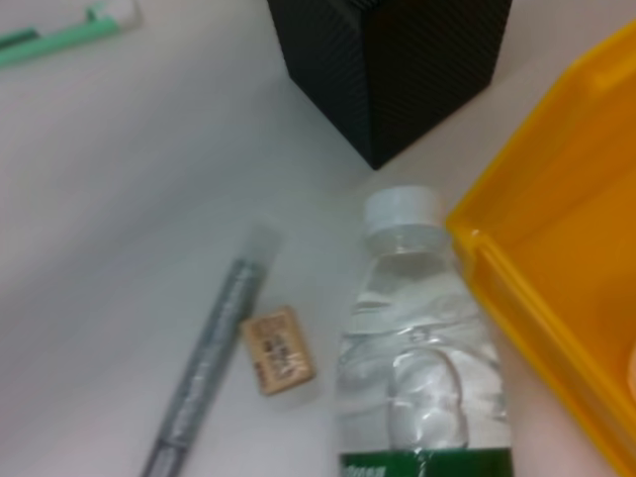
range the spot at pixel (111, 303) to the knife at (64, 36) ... 154mm
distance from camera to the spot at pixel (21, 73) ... 330mm
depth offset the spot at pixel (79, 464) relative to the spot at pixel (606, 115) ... 78mm
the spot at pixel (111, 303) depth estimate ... 278mm
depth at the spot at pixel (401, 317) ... 213mm
